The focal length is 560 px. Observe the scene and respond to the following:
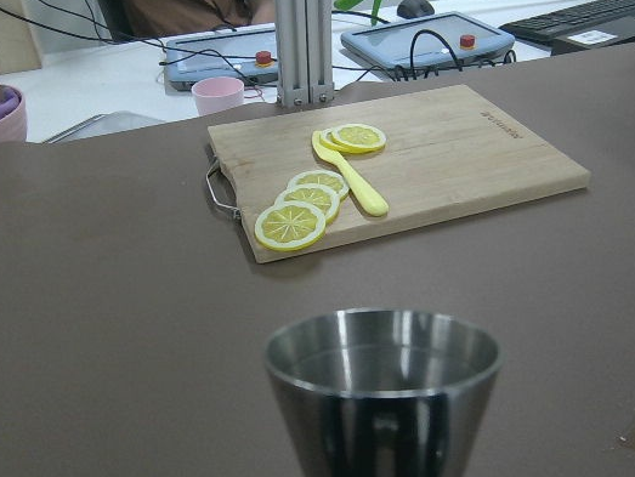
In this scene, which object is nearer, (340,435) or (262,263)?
(340,435)

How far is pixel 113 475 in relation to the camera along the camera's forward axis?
1.061ft

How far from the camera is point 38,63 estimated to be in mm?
1146

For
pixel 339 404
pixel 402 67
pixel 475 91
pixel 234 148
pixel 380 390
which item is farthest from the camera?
pixel 402 67

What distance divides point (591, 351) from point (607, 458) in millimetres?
82

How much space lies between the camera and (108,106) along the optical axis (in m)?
0.99

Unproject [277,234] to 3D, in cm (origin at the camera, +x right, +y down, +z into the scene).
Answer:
(-3.3, -0.3, 46.2)

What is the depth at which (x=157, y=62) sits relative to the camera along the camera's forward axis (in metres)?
1.16

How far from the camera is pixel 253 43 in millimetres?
1141

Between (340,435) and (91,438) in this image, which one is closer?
(340,435)

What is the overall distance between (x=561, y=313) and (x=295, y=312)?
196 millimetres

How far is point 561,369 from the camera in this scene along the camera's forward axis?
14.54 inches

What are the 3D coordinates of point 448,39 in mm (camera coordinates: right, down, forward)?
(263, -399, 1124)

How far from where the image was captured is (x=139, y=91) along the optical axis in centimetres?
103.6

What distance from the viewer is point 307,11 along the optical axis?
64.2 cm

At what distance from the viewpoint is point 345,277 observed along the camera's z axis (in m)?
0.45

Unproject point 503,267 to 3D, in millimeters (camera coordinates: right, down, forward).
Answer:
(151, 24, 454)

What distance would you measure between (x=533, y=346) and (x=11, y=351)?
0.36 meters

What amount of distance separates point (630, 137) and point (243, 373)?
0.51 meters

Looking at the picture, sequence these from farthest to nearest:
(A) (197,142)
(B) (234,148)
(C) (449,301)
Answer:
(A) (197,142) → (B) (234,148) → (C) (449,301)

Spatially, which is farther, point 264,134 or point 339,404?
point 264,134

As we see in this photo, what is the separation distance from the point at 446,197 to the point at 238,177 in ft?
0.65

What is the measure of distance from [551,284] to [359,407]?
37.6 centimetres
